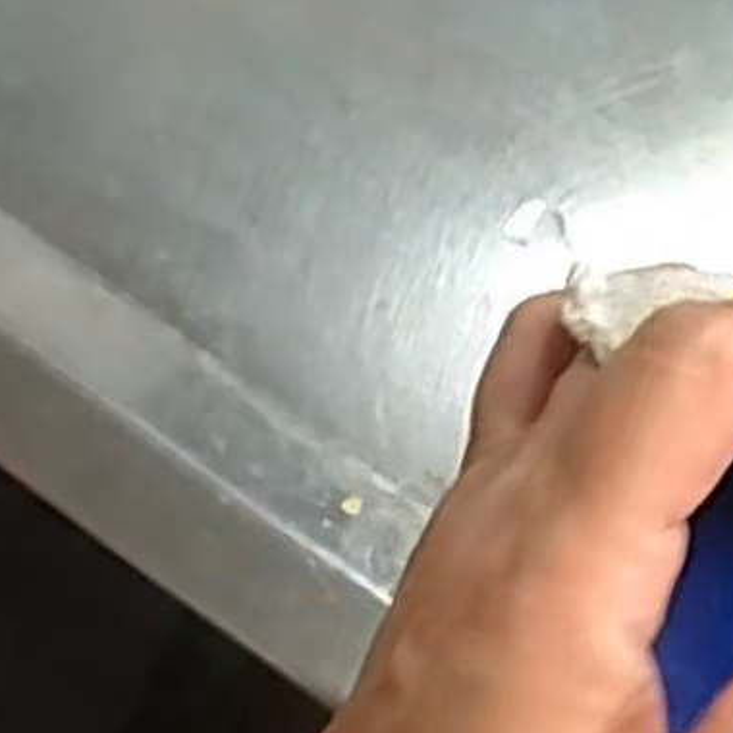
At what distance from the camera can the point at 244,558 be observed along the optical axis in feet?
1.009

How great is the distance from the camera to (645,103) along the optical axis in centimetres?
34.5

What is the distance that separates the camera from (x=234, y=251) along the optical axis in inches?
13.32

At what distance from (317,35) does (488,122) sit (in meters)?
0.047

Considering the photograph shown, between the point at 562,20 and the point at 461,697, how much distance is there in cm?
20.1

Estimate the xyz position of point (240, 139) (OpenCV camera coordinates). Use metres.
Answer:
(-0.029, -0.053, 0.347)

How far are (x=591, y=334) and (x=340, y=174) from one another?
13.4cm

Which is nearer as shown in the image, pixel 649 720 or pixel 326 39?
pixel 649 720

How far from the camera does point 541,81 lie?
0.346 meters

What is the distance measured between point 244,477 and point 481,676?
0.125 metres

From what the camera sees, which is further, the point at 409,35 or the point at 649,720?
the point at 409,35

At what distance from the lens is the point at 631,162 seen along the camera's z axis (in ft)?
1.114

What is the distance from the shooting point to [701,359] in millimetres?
199

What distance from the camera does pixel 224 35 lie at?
35.6 cm

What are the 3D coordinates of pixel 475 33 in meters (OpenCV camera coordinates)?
(0.026, -0.080, 0.351)

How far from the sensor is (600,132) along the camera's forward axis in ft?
1.123

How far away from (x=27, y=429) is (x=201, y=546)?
4.4 centimetres

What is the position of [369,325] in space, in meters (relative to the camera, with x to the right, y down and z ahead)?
(0.001, -0.009, 0.332)

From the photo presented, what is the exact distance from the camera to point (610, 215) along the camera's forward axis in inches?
13.21

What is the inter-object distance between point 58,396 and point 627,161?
138 millimetres
